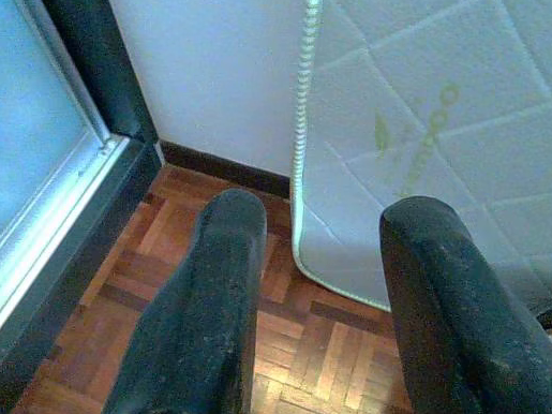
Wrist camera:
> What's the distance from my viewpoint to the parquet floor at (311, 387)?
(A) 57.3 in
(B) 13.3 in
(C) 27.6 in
C
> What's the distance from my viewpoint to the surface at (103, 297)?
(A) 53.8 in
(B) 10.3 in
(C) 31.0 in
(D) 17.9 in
C
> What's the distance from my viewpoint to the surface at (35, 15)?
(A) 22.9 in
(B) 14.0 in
A
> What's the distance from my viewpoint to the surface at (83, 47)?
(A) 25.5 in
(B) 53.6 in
A
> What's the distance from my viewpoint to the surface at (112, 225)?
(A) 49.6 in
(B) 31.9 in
B
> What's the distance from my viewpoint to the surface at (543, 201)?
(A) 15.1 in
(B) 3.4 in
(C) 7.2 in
A
